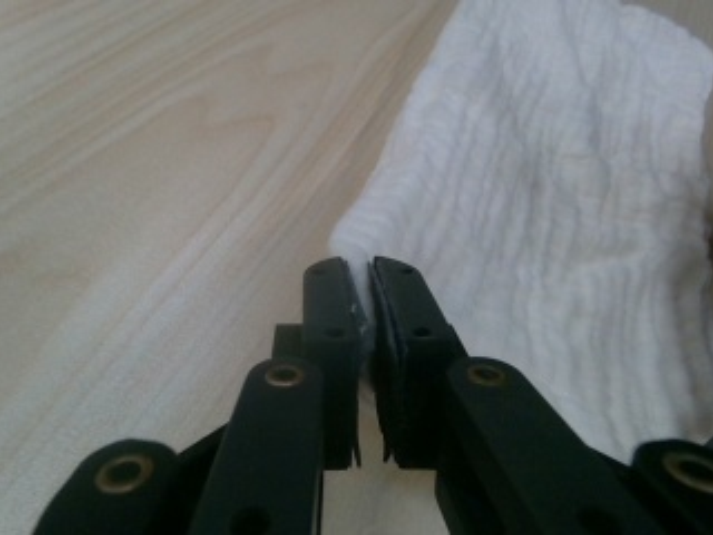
Q1. Find the distance between the towel at [562, 201] and the point at [582, 59]. (Unit: mm)
A1. 95 millimeters

Q2. Find the distance between the point at [484, 203] and the point at [368, 451]. (Unit: mm)
A2. 100 millimeters

Q3. Find the distance between the point at [252, 108] and the point at [18, 253]. (Unit: mm)
A3. 87 millimeters

Q4. Find the distance between the point at [270, 339] and the point at [52, 32]. (Unit: mm)
A4. 125 millimeters

Q5. Which object, the point at [18, 253] or the towel at [562, 201], has more distance to the camera?
A5. the towel at [562, 201]

